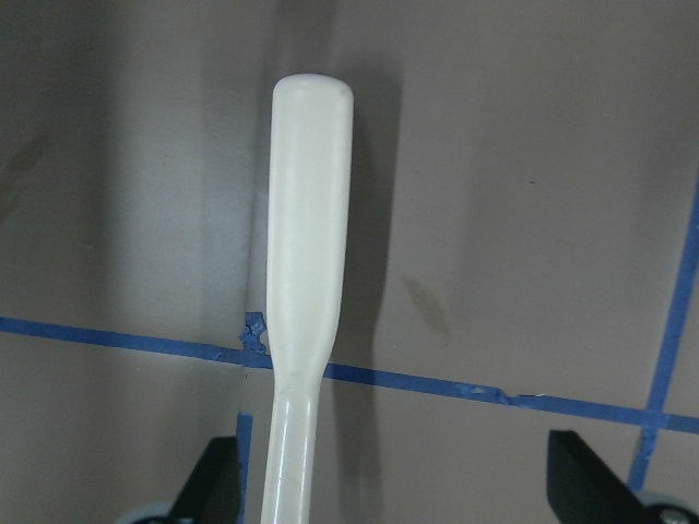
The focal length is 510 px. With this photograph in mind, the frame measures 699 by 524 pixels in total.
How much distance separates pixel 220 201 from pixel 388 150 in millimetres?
98

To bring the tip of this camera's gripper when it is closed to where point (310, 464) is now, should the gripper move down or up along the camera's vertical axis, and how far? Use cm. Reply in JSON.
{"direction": "down", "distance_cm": 3.8}

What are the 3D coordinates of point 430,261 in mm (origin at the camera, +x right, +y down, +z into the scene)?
(43, 0, 276)

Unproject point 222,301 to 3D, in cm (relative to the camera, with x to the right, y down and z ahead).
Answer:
(-7.5, 2.3, 29.3)

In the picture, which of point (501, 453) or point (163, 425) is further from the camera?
point (163, 425)

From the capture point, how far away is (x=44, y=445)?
320 mm

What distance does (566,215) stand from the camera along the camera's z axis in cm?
26.5

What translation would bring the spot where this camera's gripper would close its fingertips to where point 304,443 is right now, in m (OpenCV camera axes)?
(-0.034, 0.027, 0.077)

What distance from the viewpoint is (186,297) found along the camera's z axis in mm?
295

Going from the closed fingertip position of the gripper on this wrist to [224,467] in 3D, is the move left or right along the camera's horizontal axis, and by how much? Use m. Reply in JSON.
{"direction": "left", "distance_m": 0.044}

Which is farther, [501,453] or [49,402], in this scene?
[49,402]

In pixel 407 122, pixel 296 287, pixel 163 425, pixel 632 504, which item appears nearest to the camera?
pixel 632 504

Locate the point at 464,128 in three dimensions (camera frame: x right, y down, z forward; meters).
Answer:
(0.059, -0.070, 0.264)

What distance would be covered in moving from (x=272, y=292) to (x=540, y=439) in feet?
0.564

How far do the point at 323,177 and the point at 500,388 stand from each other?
0.510 feet

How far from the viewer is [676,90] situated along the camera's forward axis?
9.84 inches

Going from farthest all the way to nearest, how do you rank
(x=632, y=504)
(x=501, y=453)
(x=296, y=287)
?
(x=501, y=453) → (x=296, y=287) → (x=632, y=504)

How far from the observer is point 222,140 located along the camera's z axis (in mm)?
279

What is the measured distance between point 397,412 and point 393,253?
0.300 ft

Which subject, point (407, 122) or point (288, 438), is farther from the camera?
point (407, 122)

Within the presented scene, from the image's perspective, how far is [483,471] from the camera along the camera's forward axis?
290mm

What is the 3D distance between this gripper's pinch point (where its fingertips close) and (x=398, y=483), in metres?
0.155

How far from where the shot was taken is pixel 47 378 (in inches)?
12.32

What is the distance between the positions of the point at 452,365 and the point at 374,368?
0.044 m

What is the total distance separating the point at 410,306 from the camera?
0.922 feet

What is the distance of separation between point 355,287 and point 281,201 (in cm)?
7.7

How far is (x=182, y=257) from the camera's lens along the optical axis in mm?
292
